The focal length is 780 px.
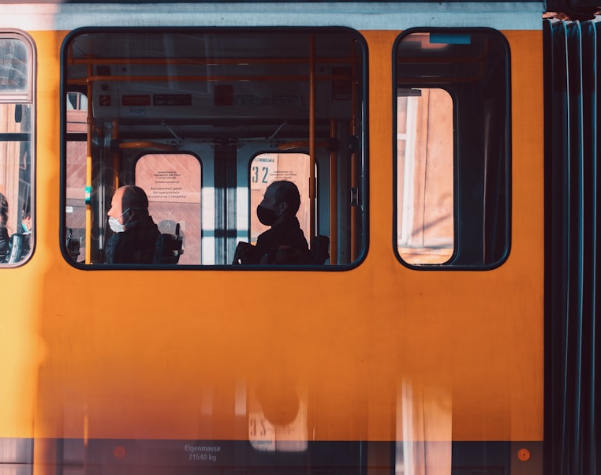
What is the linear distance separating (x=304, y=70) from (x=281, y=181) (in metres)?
0.62

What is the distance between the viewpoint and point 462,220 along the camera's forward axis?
394cm

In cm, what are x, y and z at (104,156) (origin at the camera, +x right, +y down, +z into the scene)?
(-116, -48, 458)

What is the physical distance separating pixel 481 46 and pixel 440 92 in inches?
20.1

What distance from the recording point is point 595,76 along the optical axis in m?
3.50

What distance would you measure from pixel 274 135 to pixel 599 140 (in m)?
1.92

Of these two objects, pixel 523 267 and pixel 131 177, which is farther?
pixel 131 177

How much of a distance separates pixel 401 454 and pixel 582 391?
0.85 metres

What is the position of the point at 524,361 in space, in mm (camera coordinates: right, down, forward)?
(970, 536, 3416)

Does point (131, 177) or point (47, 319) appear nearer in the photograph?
point (47, 319)

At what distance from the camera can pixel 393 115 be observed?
3424 millimetres

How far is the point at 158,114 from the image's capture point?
14.9ft

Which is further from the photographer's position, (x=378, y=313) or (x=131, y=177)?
(x=131, y=177)

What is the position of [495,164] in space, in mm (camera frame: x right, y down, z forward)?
(878, -329, 3522)

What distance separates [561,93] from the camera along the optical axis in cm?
351

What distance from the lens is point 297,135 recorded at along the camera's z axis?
4551 mm

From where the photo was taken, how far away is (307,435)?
3421 mm

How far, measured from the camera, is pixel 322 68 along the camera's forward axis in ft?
11.9

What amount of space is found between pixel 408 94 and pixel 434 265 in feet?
2.82

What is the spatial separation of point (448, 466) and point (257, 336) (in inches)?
39.8

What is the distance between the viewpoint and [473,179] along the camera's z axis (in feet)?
12.1
